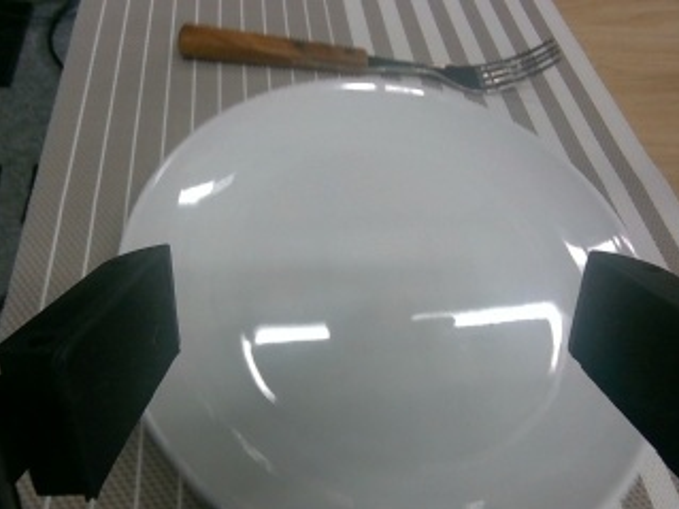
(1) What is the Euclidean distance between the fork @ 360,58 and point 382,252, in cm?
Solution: 11.7
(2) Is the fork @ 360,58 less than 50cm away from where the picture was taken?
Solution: yes
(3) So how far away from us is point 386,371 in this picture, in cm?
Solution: 17.0
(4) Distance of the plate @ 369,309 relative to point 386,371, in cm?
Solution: 2.5
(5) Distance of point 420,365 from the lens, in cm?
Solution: 17.3
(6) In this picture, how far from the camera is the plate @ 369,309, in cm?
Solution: 18.2
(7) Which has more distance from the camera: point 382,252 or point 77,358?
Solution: point 382,252
